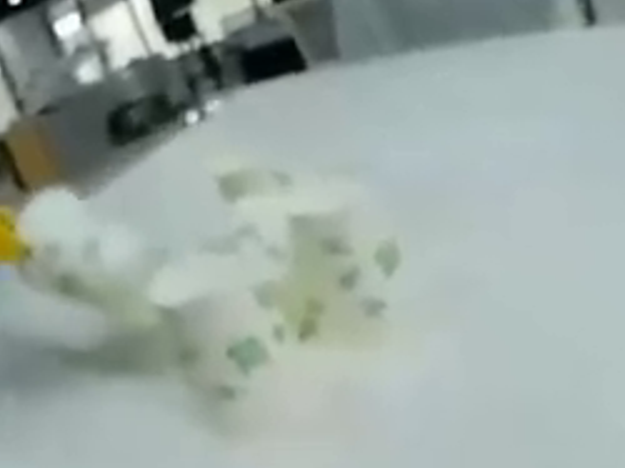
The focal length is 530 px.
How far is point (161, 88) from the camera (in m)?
4.944
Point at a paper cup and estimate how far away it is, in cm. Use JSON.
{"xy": [218, 304], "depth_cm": 23.8}
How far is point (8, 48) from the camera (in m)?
4.897
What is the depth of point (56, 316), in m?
0.483
